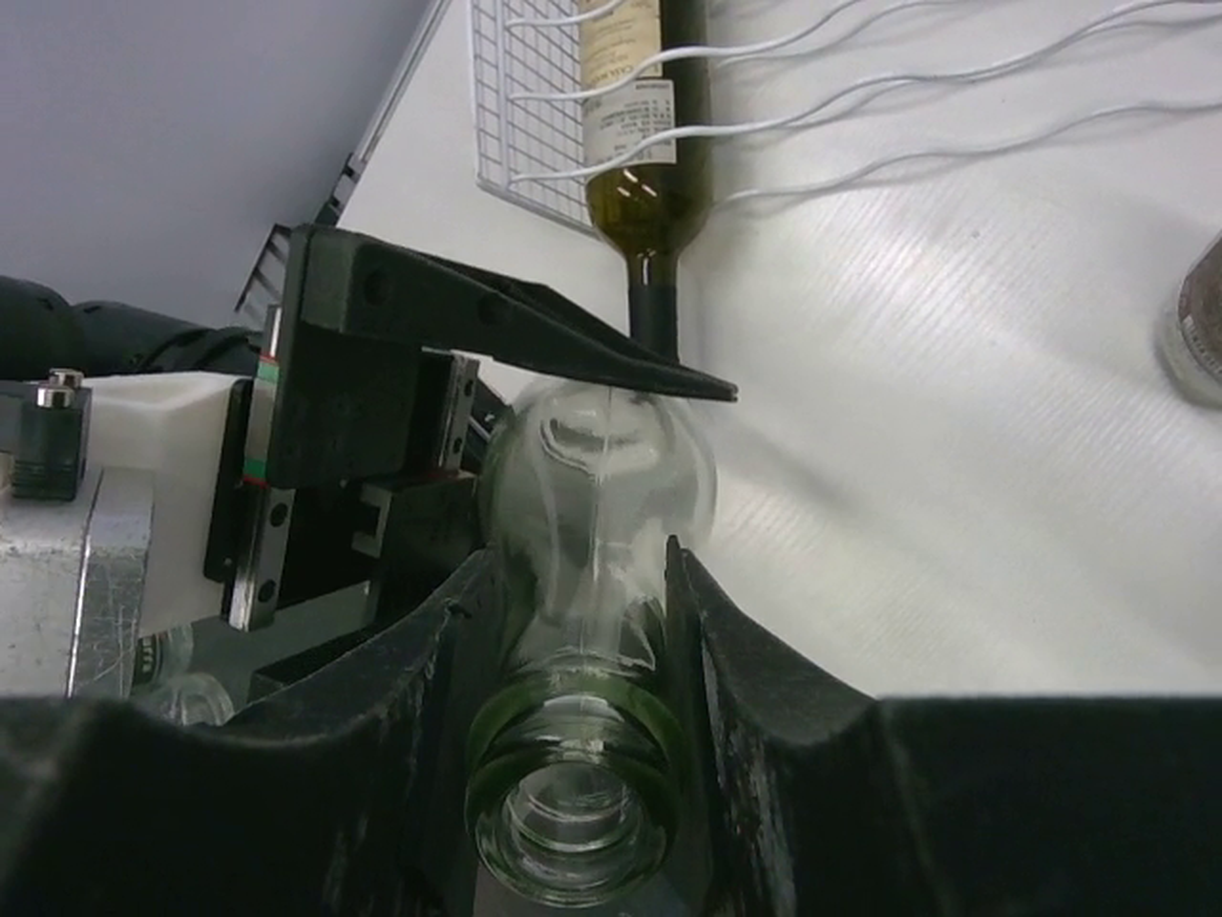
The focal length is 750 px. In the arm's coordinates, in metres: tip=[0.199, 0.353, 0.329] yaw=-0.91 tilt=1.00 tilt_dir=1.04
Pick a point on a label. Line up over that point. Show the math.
Label: pixel (621, 119)
Where the gripper would land: (886, 509)
Error right in the picture ~ -0.115 m
Error up in the picture ~ 0.211 m
Picture right, in the arm's axes = (cos(yaw), sin(yaw)) = (cos(-0.91), sin(-0.91)) = (0.614, -0.790)
Picture up, in the arm's axes = (-sin(yaw), cos(yaw)) = (0.790, 0.614)
Move = error right * picture right + error up * picture up = -0.115 * (0.614, -0.790) + 0.211 * (0.790, 0.614) = (0.096, 0.220) m
Goal = tip + move = (0.199, 0.353) + (0.096, 0.220) = (0.295, 0.573) m
Length of the move = sqrt(0.096**2 + 0.220**2) = 0.240 m
Lined up already (within 0.02 m)? 0.240 >= 0.02, so no
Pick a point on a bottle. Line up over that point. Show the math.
Bottle: pixel (652, 205)
Where the gripper would land: (886, 509)
Error right in the picture ~ -0.107 m
Error up in the picture ~ 0.169 m
Picture right, in the arm's axes = (cos(yaw), sin(yaw)) = (cos(-0.91), sin(-0.91)) = (0.614, -0.790)
Picture up, in the arm's axes = (-sin(yaw), cos(yaw)) = (0.790, 0.614)
Move = error right * picture right + error up * picture up = -0.107 * (0.614, -0.790) + 0.169 * (0.790, 0.614) = (0.068, 0.188) m
Goal = tip + move = (0.199, 0.353) + (0.068, 0.188) = (0.267, 0.541) m
Length of the move = sqrt(0.068**2 + 0.188**2) = 0.200 m
Lined up already (within 0.02 m)? 0.200 >= 0.02, so no
